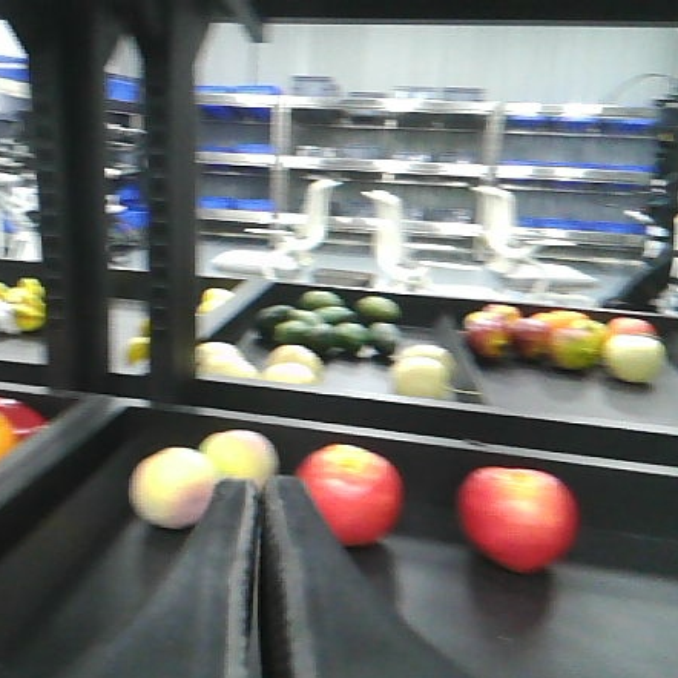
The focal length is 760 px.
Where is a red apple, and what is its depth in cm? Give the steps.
Position in the image: (519, 513)
Edges: (517, 468), (517, 571)
Size in the image = 571 - 468 = 103 px
Real size ≈ 9.1 cm
Distance from the camera = focal length * real size / size in the image = 760 * 9.1 / 103 = 67.1 cm
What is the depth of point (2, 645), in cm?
54.9
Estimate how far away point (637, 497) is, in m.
0.762
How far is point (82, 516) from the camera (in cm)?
73.5
